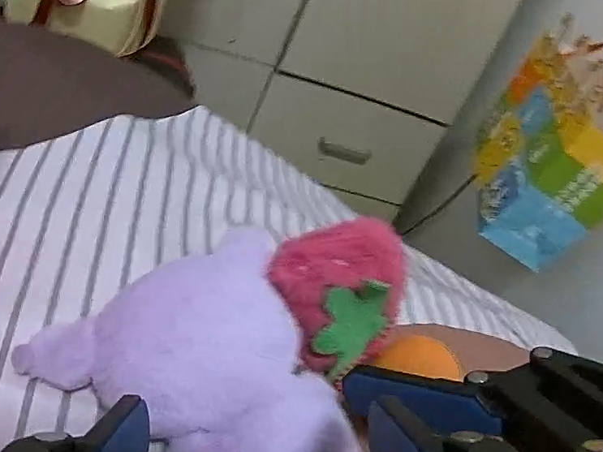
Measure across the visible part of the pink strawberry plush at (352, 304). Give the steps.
True span ≈ 5.6 cm
Edges: (320, 228), (374, 355)
Span in the image = √((374 - 320)² + (355 - 228)²) = 138 px
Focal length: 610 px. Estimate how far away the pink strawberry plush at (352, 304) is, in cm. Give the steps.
Depth = focal length · true span / span in the image = 610 · 5.6 / 138 = 24.8 cm
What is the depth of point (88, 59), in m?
0.41
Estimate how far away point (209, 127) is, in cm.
41.0
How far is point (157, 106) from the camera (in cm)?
38.8
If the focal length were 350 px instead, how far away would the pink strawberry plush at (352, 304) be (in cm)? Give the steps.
Depth = focal length · true span / span in the image = 350 · 5.6 / 138 = 14.2 cm
